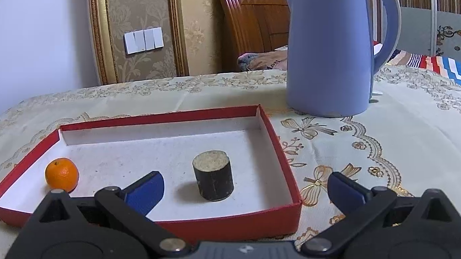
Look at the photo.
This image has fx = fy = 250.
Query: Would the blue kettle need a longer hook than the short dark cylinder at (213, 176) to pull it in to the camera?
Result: Yes.
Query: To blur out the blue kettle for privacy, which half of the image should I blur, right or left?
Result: Right.
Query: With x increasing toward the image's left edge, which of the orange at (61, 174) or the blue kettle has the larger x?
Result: The orange.
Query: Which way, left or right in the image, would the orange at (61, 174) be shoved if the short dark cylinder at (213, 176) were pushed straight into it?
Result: Left.
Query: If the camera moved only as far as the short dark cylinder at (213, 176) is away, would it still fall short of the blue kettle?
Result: Yes.
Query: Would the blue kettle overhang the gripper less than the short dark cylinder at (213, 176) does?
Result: No.
